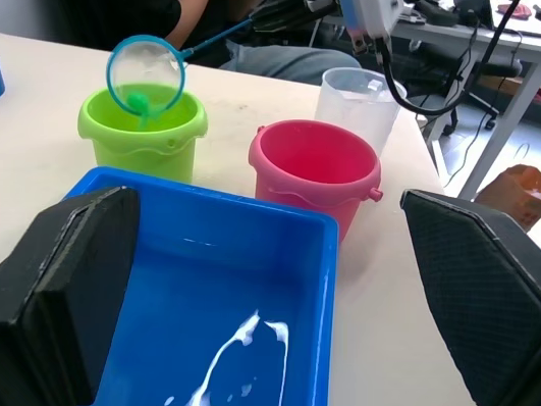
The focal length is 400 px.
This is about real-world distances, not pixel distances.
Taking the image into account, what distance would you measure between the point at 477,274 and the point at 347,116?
410mm

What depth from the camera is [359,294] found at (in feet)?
1.121

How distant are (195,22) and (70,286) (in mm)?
998

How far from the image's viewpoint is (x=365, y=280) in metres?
0.357

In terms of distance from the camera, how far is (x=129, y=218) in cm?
9.0

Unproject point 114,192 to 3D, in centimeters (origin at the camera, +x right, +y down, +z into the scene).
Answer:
(-3.3, -0.2, 8.3)

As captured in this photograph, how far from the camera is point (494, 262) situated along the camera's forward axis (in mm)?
68

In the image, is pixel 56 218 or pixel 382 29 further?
pixel 382 29

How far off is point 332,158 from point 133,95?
0.202 meters

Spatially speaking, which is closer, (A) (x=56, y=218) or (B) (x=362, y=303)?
(A) (x=56, y=218)

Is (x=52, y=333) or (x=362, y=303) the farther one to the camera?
(x=362, y=303)

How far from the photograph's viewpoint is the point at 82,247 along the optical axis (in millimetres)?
64

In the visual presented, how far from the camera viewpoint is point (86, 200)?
0.252ft

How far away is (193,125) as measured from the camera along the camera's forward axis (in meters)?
0.364

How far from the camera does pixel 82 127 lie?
35.4cm

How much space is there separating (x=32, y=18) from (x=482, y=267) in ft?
3.345

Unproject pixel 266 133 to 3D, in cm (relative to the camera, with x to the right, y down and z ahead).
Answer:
(-0.4, -6.3, 36.7)

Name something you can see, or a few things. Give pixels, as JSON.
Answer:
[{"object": "person", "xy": [224, 4]}]
